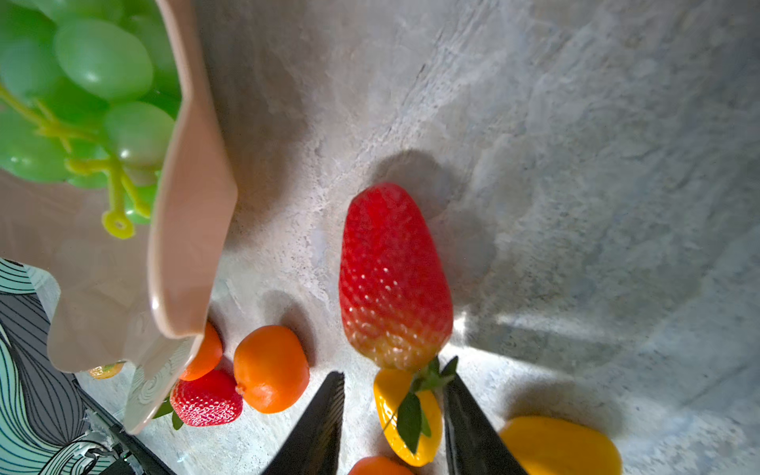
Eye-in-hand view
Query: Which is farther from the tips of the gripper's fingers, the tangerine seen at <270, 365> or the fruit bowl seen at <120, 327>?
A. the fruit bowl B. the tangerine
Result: A. the fruit bowl
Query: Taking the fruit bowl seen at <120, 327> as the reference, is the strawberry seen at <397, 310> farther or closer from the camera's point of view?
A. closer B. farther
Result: A. closer
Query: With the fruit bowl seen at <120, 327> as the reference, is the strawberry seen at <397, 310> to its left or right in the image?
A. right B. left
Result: A. right
